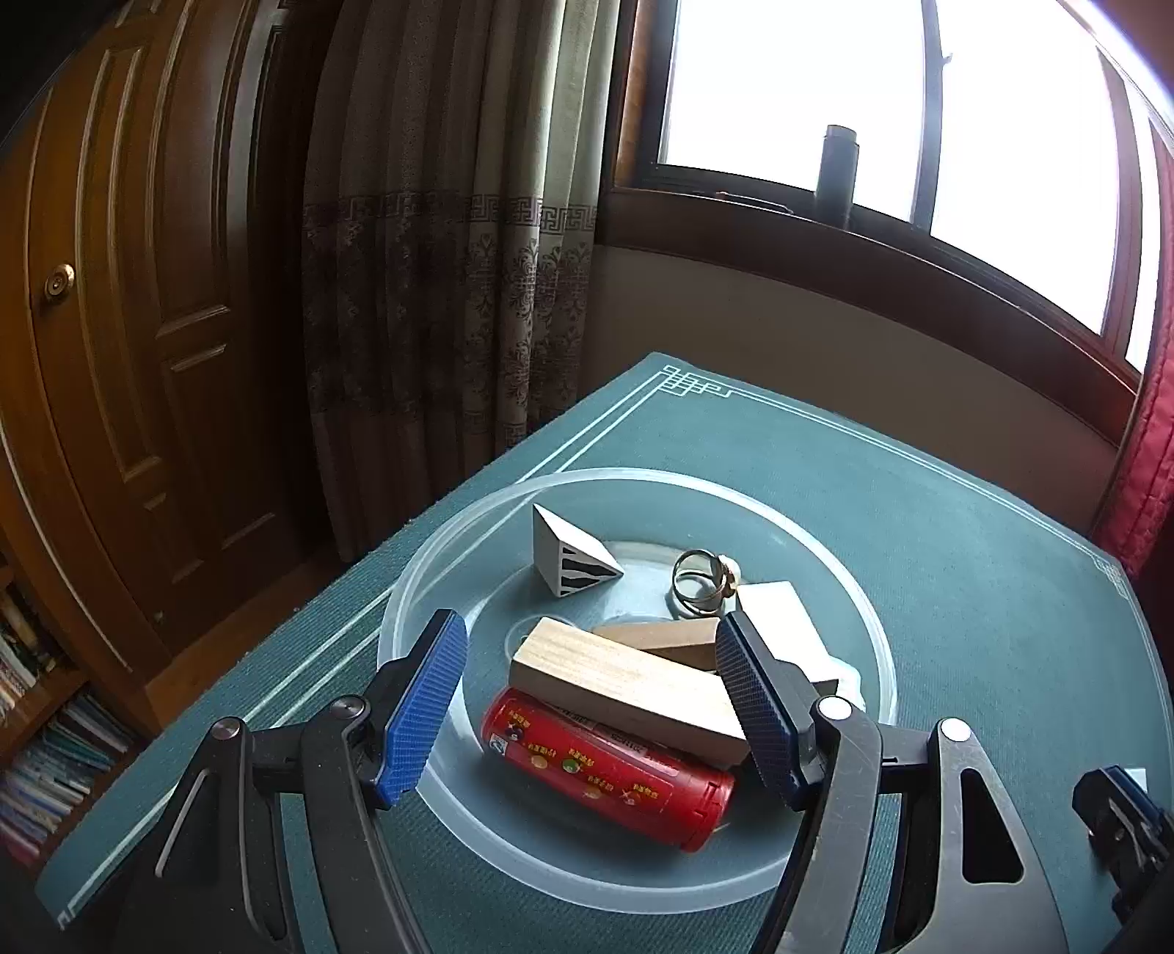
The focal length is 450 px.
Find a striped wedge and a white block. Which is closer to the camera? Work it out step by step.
Striped wedge: pixel (569, 558), depth: about 21.0 cm
White block: pixel (778, 624), depth: about 18.3 cm
Compare the depths: 18.3 < 21.0
Closer: white block
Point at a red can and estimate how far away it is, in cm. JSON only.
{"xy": [610, 782], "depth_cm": 12.6}
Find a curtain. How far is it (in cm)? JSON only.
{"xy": [441, 257], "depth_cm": 68.6}
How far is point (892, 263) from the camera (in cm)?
49.9
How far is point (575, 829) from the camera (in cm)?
13.1
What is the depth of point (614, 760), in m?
0.131
